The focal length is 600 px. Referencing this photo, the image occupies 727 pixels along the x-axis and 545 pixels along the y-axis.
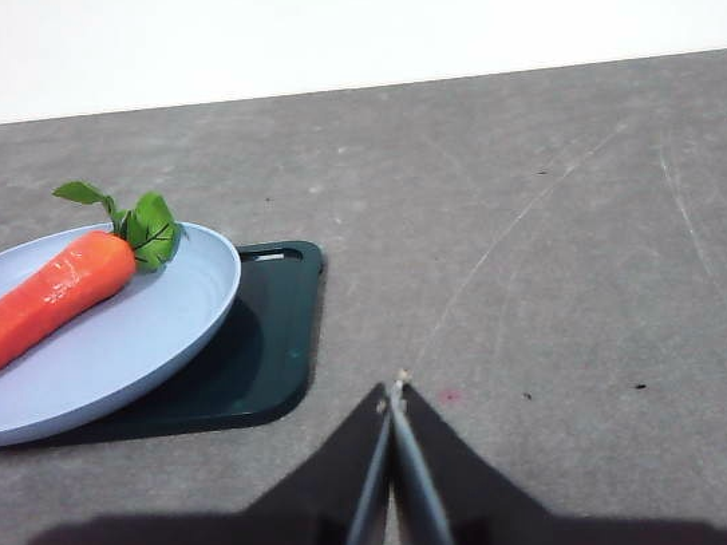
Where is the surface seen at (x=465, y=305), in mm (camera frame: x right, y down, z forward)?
(59, 20, 348)

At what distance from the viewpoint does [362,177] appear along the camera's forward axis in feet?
1.70

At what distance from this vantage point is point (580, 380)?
0.937 feet

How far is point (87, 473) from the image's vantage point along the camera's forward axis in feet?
0.93

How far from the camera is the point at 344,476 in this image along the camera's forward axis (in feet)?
0.29

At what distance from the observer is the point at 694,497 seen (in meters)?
0.23

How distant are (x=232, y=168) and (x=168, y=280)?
20.6 centimetres

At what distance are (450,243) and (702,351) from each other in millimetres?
171

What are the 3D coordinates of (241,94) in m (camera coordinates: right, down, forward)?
(-0.149, -0.219, 0.755)

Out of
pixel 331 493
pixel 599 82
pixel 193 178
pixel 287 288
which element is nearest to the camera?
pixel 331 493

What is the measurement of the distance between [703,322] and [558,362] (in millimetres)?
82

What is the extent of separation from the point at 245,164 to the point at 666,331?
40.2cm

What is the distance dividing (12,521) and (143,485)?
0.06m

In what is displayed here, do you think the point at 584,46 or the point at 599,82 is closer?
the point at 599,82

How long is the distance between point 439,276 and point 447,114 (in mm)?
300

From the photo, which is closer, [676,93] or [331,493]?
[331,493]

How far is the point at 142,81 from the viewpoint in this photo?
0.75 meters

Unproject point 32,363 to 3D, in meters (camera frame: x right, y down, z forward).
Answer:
(-0.180, 0.050, 0.340)

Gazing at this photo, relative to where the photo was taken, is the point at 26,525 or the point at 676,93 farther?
the point at 676,93

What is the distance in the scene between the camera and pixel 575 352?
0.30 metres

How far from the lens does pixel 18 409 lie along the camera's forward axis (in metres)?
0.31

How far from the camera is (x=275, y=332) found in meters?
0.34

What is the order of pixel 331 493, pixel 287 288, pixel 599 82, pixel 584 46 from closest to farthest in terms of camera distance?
pixel 331 493 < pixel 287 288 < pixel 599 82 < pixel 584 46
